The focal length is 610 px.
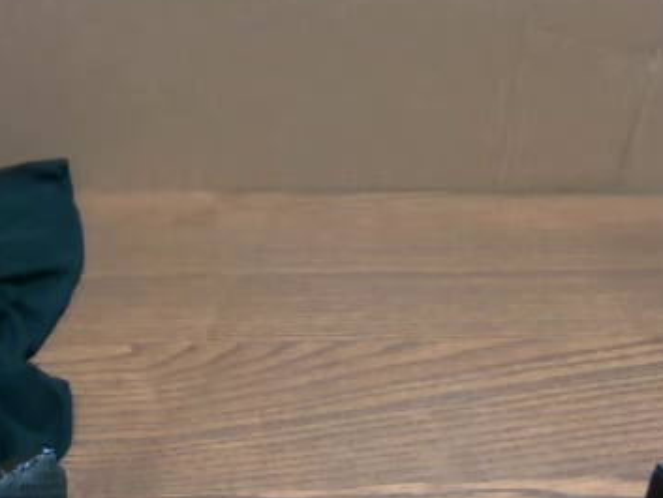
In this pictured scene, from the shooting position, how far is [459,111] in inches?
23.50

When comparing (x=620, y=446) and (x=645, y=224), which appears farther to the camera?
(x=645, y=224)

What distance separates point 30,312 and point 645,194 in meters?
0.602

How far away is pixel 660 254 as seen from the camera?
20.76 inches

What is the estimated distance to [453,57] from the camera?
1.868 feet

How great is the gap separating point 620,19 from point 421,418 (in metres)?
0.444

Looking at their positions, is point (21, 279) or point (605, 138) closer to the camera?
point (21, 279)

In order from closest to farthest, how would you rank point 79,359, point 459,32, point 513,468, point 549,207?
point 513,468
point 79,359
point 459,32
point 549,207

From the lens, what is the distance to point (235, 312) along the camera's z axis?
1.400ft

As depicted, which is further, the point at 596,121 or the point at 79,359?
the point at 596,121

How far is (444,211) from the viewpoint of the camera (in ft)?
1.941

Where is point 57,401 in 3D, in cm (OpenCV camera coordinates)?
(-14.5, 8.1, 32.5)

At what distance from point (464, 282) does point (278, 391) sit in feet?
0.614

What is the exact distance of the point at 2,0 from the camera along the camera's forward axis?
51.8cm

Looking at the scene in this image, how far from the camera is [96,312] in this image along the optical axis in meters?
0.422

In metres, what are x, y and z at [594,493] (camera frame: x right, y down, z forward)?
(0.133, 0.123, 0.296)

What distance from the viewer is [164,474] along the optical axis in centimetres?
30.2

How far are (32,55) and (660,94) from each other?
0.596 metres

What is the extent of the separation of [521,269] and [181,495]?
1.056ft

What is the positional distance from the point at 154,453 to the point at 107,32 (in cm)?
38.0

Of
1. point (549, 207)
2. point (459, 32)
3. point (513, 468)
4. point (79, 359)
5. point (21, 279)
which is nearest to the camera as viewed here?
point (513, 468)

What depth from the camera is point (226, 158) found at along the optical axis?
602 mm

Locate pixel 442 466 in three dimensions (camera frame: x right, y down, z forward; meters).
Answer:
(0.057, 0.113, 0.309)
